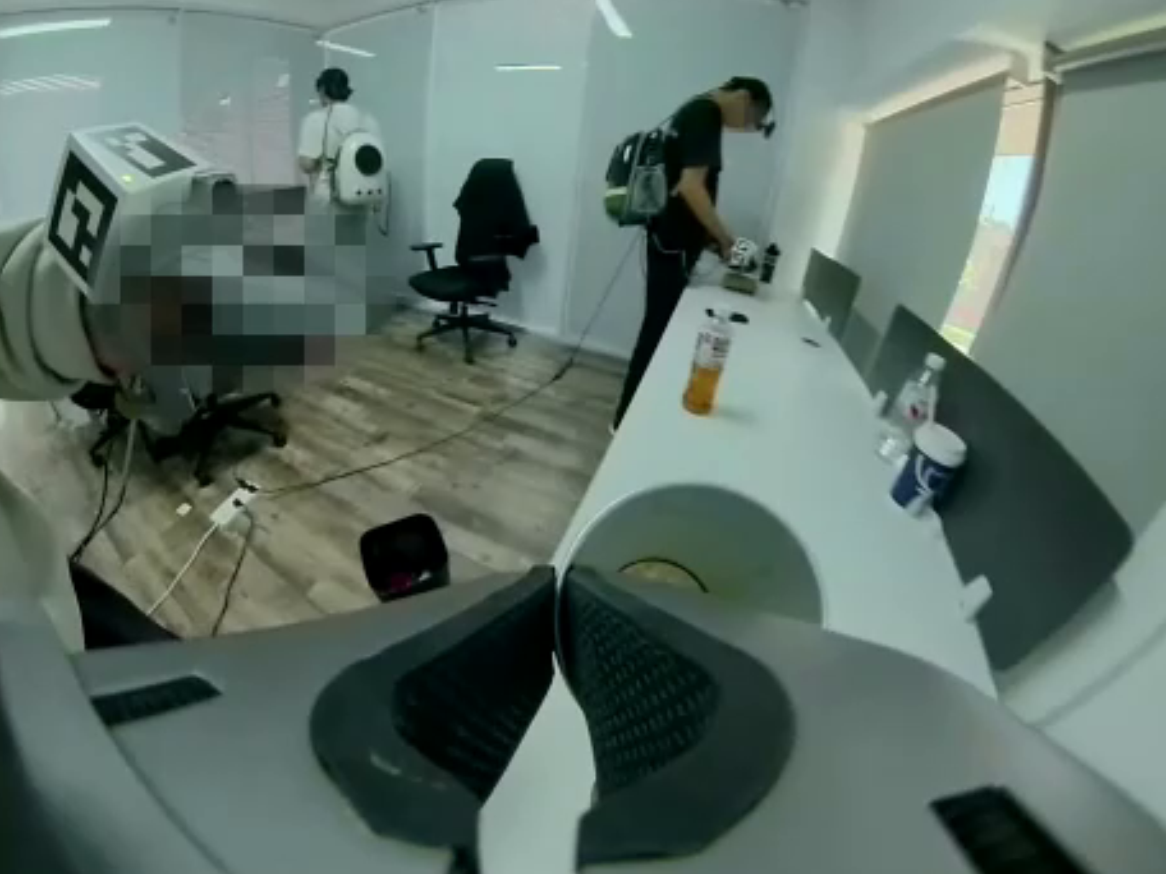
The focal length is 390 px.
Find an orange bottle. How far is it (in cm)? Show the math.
Position in the image: (712, 353)
Edges: (692, 413), (723, 312)
Apparent size = √((723 - 692)² + (413 - 312)²) = 106 px
Real size ≈ 20.0 cm
Distance = focal length · real size / apparent size = 390 · 20.0 / 106 = 73.6 cm
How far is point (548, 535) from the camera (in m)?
1.35
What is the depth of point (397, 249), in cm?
302.8
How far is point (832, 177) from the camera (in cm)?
175.9
